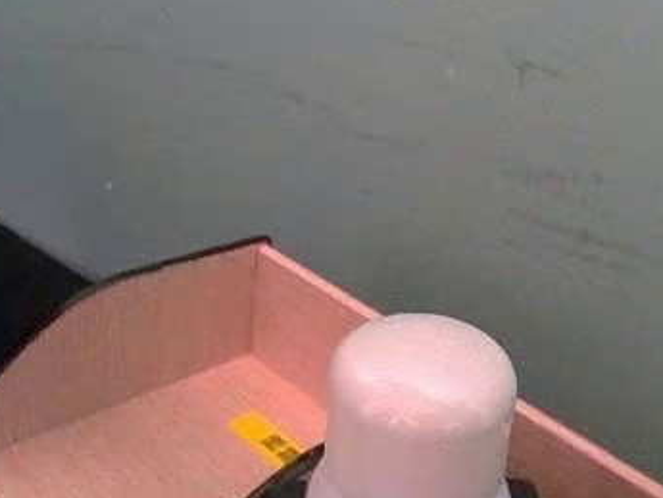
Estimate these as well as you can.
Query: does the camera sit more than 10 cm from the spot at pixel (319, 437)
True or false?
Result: True
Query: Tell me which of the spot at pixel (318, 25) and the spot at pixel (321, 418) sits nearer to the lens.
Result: The spot at pixel (321, 418)
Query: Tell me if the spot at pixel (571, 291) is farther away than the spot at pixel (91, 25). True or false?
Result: False
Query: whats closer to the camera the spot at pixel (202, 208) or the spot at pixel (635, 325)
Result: The spot at pixel (635, 325)
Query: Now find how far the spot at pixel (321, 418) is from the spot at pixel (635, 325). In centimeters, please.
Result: 13.2 cm
